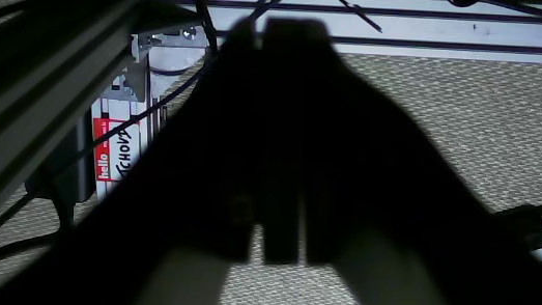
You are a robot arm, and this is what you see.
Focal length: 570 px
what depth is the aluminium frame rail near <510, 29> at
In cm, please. The aluminium frame rail near <510, 29> sits about 53.7 cm away.
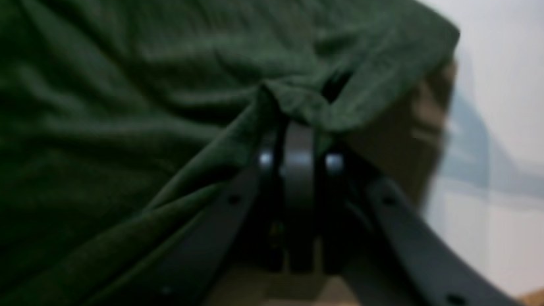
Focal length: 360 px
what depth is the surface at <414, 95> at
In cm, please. The surface at <414, 95> sits about 14.0 cm away.
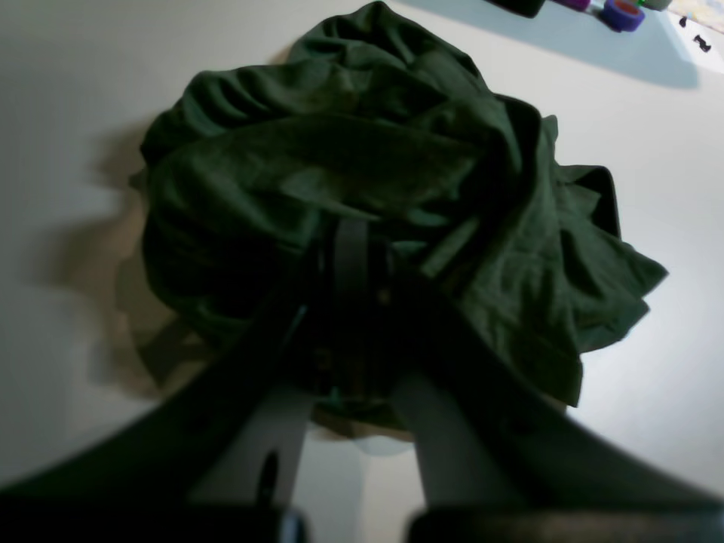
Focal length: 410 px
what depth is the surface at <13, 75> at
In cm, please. The surface at <13, 75> sits about 26.3 cm away.
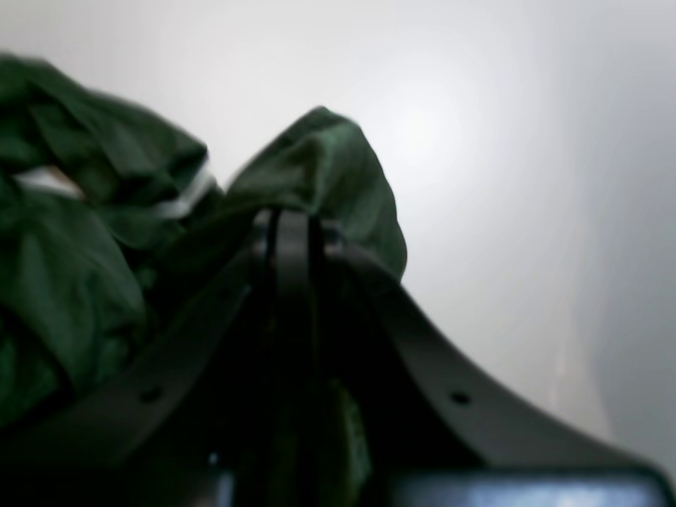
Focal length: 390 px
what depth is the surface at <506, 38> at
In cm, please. The surface at <506, 38> sits about 32.9 cm away.
